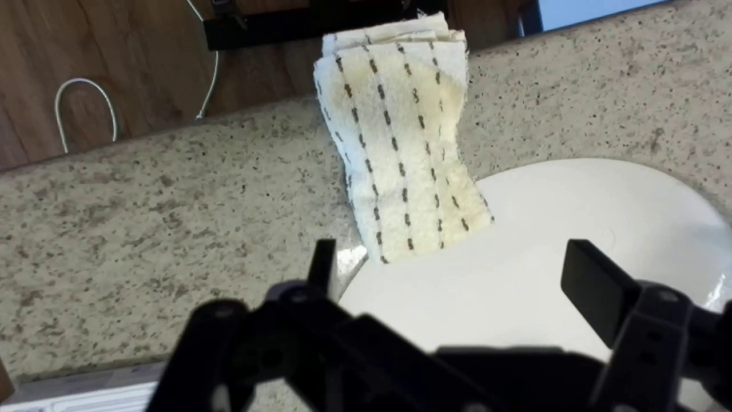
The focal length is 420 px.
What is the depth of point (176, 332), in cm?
33.8
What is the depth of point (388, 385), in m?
0.077
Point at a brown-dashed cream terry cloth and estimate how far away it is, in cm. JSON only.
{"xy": [392, 66], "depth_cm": 27.1}
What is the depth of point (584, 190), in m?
0.356
